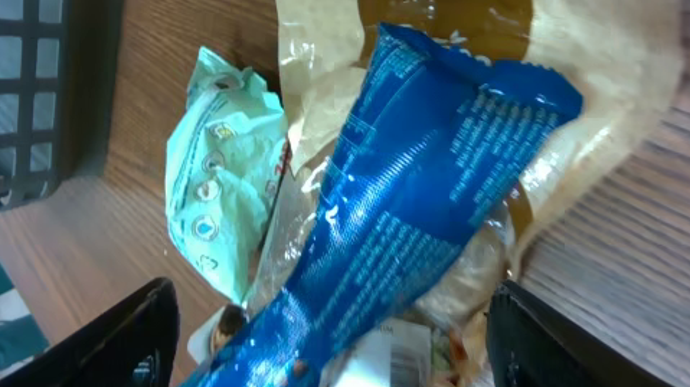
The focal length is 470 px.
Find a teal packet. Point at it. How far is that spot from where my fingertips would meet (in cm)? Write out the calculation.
Where the fingertips would meet: at (328, 304), depth: about 9.5 cm
Teal packet: at (226, 143), depth: about 22.0 cm
Forward = object depth - fingertip depth = 22.0 - 9.5 = 12.5 cm
Right of the fingertips: about -4.8 cm
Down from the fingertips: about -3.0 cm
Total distance = sqrt(forward^2 + right^2 + down^2) = sqrt(12.5^2 + (-4.8)^2 + (-3.0)^2) = 13.7 cm
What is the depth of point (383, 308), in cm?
13.4
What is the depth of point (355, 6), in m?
0.190
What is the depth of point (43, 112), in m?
0.318
